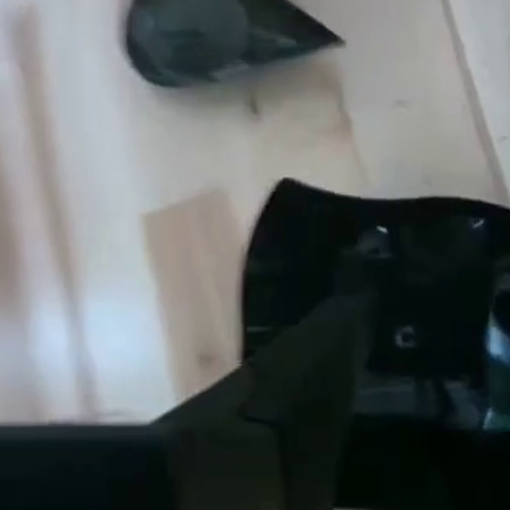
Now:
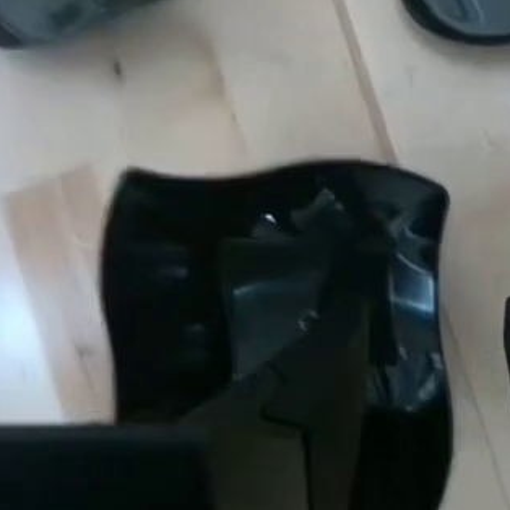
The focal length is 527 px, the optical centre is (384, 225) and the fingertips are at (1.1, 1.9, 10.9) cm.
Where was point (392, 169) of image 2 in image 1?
out of view
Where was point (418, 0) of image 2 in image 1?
out of view
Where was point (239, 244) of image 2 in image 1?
[358, 258]
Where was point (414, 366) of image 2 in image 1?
out of view
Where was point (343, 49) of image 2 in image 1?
[462, 98]
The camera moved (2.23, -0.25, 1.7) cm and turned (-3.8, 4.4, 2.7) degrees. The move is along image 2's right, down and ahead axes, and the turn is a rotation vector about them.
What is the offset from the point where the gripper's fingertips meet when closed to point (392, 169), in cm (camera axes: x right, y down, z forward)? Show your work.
In image 1: out of view, so can't triangulate
Depth ~ 14.2 cm
Right of the camera = (x - centre x) * depth / focal length = (392 - 384) * 14.2 / 527 = 0.2 cm
Down from the camera = (y - centre y) * depth / focal length = (169 - 225) * 14.2 / 527 = -1.5 cm
From the fingertips = (right, down, depth) - fingertips = (0.2, -1.5, 14.2) - (1.1, 1.9, 10.9) = (-0.9, -3.4, 3.3) cm
Between the fingers? no
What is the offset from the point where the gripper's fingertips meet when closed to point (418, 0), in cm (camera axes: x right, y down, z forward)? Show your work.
In image 1: out of view, so can't triangulate
Depth ~ 14.1 cm
Right of the camera = (x - centre x) * depth / focal length = (418 - 384) * 14.1 / 527 = 0.9 cm
Down from the camera = (y - centre y) * depth / focal length = (0 - 225) * 14.1 / 527 = -6.0 cm
From the fingertips = (right, down, depth) - fingertips = (0.9, -6.0, 14.1) - (1.1, 1.9, 10.9) = (-0.2, -7.9, 3.2) cm
Between the fingers? no
